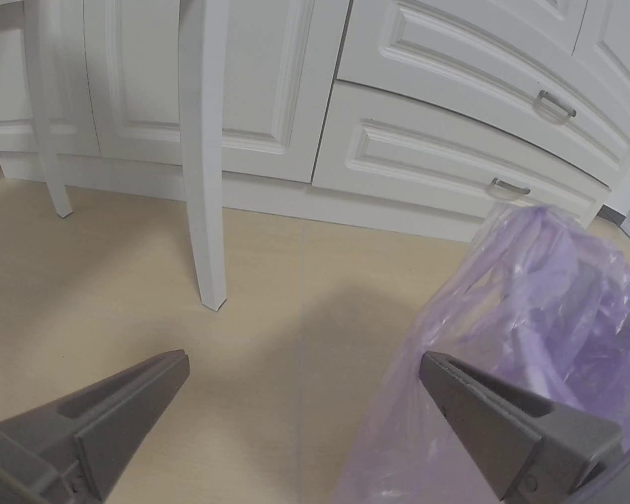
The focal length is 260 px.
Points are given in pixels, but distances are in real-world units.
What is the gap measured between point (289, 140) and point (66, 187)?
0.512 m

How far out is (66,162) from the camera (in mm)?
376

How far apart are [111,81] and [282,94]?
0.932 feet

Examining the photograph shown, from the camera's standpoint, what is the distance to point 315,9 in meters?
0.250

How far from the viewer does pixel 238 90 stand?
0.323 metres

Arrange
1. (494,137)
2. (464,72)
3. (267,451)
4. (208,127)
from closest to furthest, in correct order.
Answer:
(208,127) → (267,451) → (464,72) → (494,137)

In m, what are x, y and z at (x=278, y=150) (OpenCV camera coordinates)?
(-0.059, -0.164, 0.397)

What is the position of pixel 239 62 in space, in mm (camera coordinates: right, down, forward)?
(-104, -264, 295)

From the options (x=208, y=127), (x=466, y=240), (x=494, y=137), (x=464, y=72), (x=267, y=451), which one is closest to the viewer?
(x=208, y=127)

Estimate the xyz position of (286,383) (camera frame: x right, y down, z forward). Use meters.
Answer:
(-0.031, 0.150, 0.279)

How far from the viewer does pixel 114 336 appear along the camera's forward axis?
0.853 ft

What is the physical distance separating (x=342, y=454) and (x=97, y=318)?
334 mm

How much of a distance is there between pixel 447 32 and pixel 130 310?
1.893 ft

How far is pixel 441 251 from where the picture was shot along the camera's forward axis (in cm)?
52.5

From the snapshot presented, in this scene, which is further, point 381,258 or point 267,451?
point 381,258

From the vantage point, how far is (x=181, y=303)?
319 mm

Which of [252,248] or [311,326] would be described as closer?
[311,326]

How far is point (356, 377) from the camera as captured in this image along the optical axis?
30.0 cm

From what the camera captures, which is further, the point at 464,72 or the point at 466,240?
the point at 466,240

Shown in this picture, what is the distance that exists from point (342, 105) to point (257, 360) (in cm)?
36.6

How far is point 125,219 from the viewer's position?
0.400 metres

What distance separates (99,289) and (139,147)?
250mm

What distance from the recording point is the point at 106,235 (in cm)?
36.3
